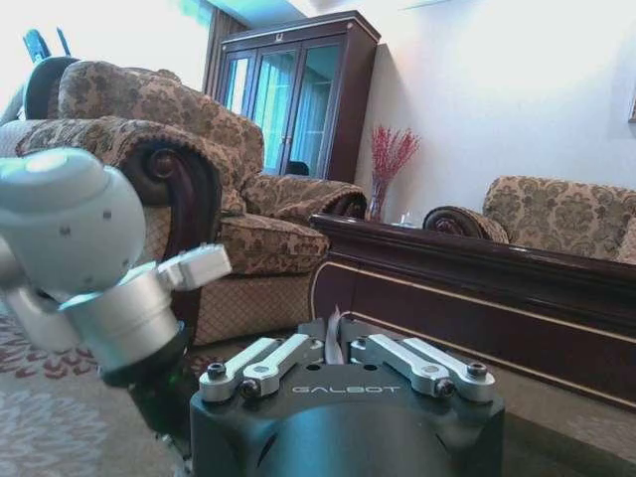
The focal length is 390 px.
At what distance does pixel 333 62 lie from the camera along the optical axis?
10.188 feet

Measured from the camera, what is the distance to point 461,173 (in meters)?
2.833

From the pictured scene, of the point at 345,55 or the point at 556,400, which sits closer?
the point at 556,400

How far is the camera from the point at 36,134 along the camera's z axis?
115.1 centimetres

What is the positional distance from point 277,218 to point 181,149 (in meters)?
0.738

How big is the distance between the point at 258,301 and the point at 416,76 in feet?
8.202

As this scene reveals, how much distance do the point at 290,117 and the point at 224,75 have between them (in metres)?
1.122

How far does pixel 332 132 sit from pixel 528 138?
137.9 centimetres

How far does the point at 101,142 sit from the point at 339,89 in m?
2.403

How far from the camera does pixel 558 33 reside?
8.275 ft

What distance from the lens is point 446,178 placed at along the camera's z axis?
9.479 ft

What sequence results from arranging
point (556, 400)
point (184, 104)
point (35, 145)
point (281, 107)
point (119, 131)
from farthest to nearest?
point (281, 107)
point (184, 104)
point (556, 400)
point (35, 145)
point (119, 131)

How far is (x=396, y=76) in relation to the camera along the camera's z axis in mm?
3200

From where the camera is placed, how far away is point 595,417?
1.298 meters

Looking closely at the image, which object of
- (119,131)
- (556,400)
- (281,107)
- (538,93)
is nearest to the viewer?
(119,131)

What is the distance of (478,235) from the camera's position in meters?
1.854

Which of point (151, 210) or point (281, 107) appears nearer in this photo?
point (151, 210)

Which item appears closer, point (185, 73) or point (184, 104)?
point (184, 104)

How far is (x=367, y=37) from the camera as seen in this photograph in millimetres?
3152

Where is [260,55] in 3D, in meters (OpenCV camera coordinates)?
(-0.479, -1.716, 3.583)

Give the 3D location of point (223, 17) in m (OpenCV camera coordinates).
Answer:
(-0.900, -2.247, 3.887)

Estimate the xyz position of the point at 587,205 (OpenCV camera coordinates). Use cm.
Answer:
(151.7, -19.7, 212.9)

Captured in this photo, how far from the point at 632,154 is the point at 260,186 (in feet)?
7.107
